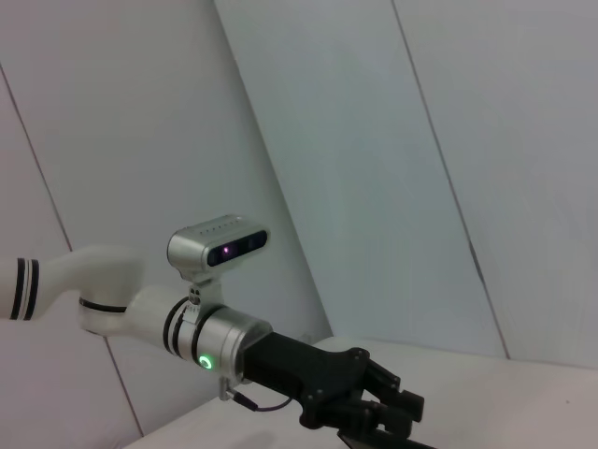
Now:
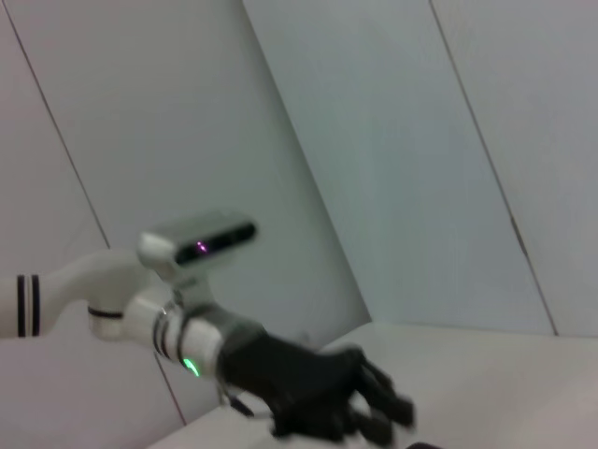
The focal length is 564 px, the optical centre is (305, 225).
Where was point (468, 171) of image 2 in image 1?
[432, 198]
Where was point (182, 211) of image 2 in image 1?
[150, 219]
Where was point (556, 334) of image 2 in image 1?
[508, 357]
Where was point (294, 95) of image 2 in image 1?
[268, 111]
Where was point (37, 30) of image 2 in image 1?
[12, 30]
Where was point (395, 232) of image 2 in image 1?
[360, 251]
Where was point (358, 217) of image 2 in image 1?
[324, 234]
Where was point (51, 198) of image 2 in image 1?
[17, 200]
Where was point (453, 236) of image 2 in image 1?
[415, 258]
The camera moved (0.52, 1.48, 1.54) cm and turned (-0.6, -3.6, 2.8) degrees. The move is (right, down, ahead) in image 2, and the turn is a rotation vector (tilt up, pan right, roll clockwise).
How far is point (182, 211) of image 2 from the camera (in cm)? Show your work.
Same point in image 1: (150, 219)
Lens distortion: small
With the camera's turn undone = (150, 219) rotated by (0.6, 3.6, -2.8) degrees = (187, 220)
Parallax in y = 220 − 211 = 9 px, too small to triangulate
Depth ≈ 95.8 cm
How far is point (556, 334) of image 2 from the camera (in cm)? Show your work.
Same point in image 1: (508, 357)
Lens distortion: small
With the camera's turn undone = (508, 357) rotated by (0.6, 3.6, -2.8) degrees = (555, 343)
Parallax in y = 343 − 334 = 9 px, too small to triangulate
Depth ≈ 70.3 cm
